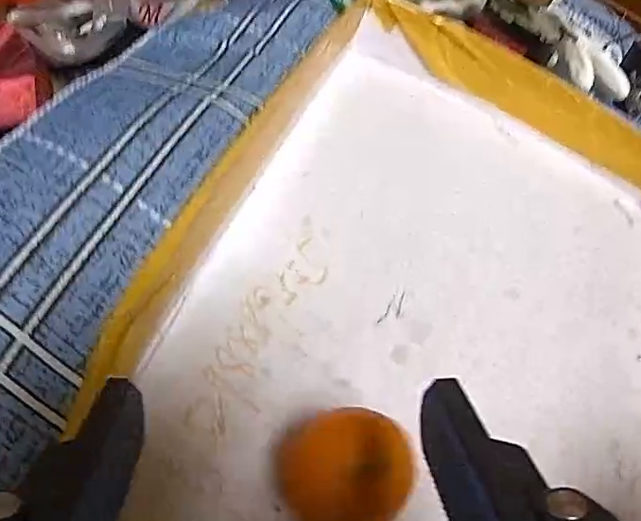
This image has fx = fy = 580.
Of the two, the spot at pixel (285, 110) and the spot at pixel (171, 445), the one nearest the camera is the spot at pixel (171, 445).
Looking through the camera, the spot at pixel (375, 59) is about 33.0 centimeters away.
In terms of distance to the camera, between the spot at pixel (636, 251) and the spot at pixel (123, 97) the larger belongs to the spot at pixel (636, 251).
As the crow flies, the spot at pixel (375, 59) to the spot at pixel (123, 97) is 16.0 centimeters.
